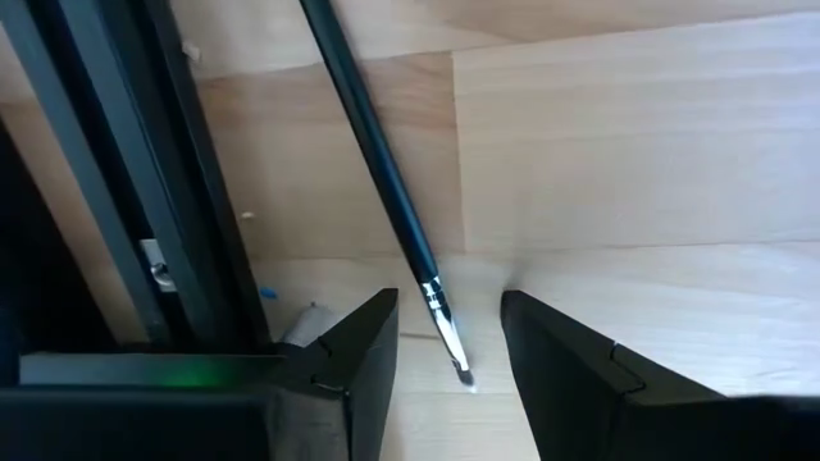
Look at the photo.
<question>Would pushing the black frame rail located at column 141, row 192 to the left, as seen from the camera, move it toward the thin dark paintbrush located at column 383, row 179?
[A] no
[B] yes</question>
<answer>A</answer>
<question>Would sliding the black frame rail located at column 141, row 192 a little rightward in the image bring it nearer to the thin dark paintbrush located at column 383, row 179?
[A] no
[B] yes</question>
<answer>B</answer>
